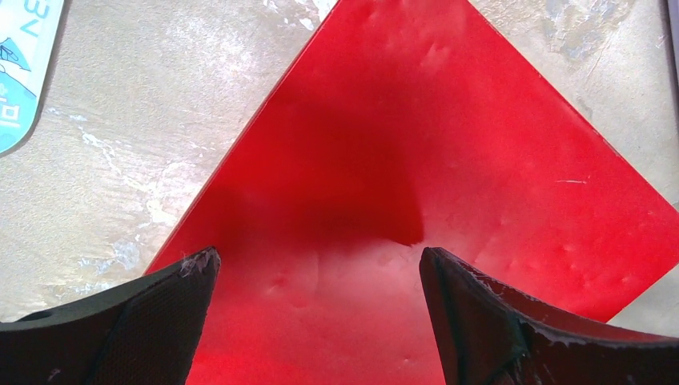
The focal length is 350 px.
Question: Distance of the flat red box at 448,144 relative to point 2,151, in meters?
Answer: Best guess: 0.235m.

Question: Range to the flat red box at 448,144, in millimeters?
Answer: 162mm or so.

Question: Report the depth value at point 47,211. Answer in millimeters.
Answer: Somewhere near 198mm.

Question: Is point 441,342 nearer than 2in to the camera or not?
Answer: no

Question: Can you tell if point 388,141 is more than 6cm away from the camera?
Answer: yes

